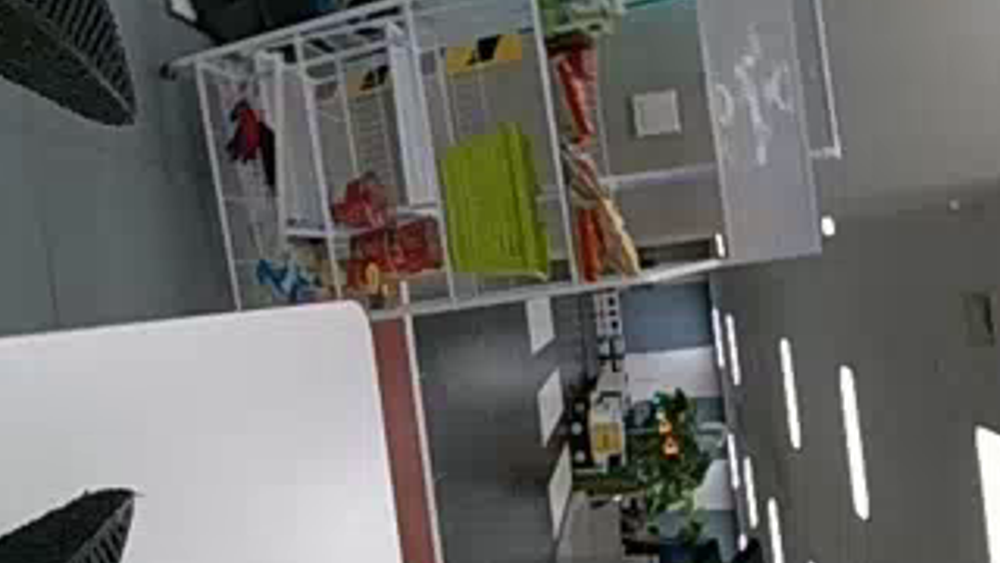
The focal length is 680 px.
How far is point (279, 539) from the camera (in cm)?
43.5
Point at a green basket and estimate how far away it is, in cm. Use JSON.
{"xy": [495, 204], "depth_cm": 152.2}
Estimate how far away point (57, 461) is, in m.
0.279
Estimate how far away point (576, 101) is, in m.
1.473
